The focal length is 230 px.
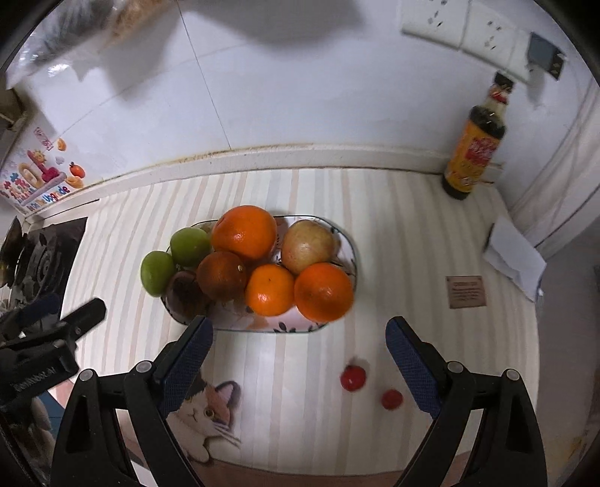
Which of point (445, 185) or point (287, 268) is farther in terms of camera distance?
point (445, 185)

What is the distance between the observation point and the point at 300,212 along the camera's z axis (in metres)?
0.357

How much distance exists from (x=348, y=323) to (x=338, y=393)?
0.091m

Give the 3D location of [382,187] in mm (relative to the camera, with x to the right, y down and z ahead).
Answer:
(142, -115, 366)

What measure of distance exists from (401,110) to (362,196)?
15.8 centimetres

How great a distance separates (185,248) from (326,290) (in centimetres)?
19.4

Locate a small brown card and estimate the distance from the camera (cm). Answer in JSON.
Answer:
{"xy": [465, 291], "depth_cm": 27.7}

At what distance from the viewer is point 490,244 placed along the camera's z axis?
284 millimetres

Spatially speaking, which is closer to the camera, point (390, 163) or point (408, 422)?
point (408, 422)

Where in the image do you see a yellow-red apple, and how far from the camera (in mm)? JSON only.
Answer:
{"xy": [308, 249], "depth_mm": 256}

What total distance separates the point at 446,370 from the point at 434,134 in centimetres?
38.9

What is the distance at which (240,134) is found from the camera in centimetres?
34.5

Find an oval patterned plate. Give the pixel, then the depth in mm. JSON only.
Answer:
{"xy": [263, 324], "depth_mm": 269}

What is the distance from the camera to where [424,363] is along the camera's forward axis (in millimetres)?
71

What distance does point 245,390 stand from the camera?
0.253 metres

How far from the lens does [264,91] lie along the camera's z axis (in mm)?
270

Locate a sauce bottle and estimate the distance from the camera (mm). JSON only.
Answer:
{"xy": [474, 146], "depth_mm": 242}

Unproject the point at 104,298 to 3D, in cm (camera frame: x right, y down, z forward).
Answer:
(-37.5, 8.4, 32.3)

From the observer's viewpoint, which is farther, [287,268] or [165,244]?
[165,244]

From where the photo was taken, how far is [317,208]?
14.05 inches

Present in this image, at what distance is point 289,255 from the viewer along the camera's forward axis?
10.49 inches
